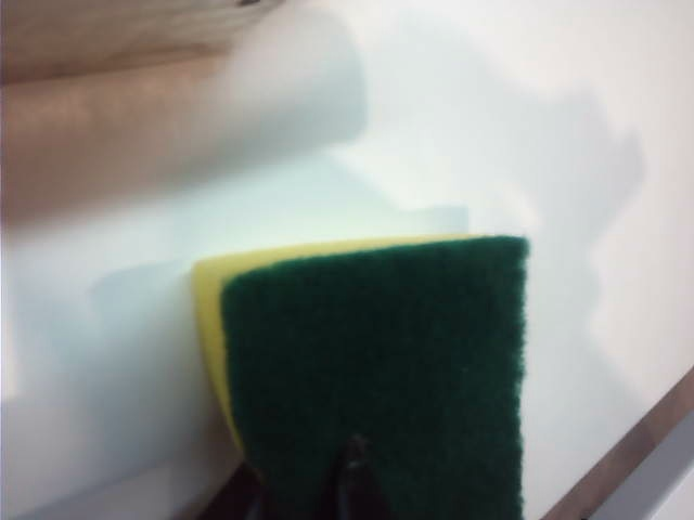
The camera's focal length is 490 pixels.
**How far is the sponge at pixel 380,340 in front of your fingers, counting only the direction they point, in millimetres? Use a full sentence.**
To be level with the sponge at pixel 380,340, the gripper must still advance 13 mm.

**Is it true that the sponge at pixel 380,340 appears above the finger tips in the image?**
Yes.

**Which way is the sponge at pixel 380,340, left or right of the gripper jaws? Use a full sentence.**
With respect to the fingers, the sponge at pixel 380,340 is located on the right.

